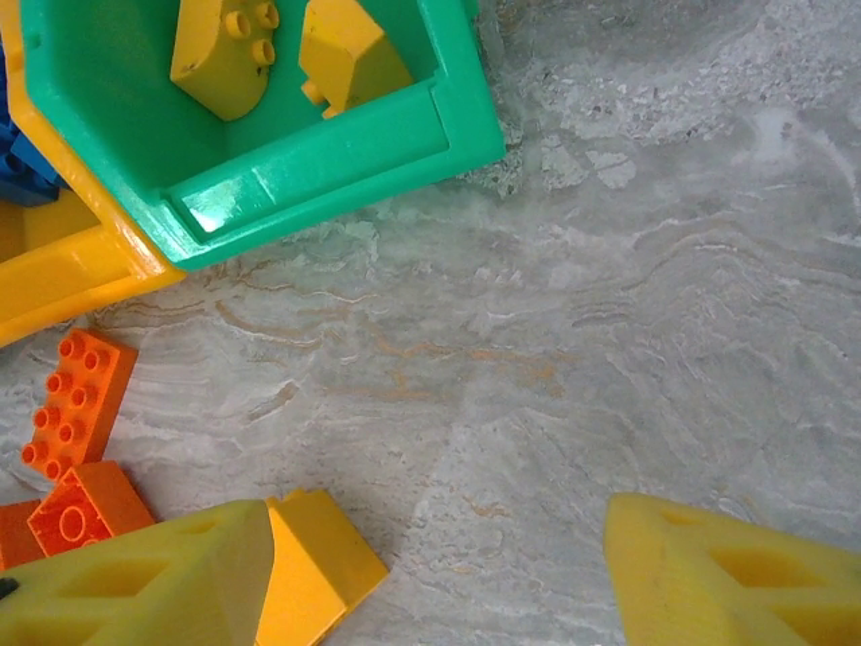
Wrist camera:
Query: Turn the picture a full 360 degrees. Is the orange brick at pixel x=78, y=401 now to the left or right of the yellow brick at pixel x=316, y=565?
Result: left
Query: After rotating this photo by 360 degrees, is the yellow brick at pixel x=316, y=565 to the left or right of the orange brick at pixel x=78, y=401?
Result: right
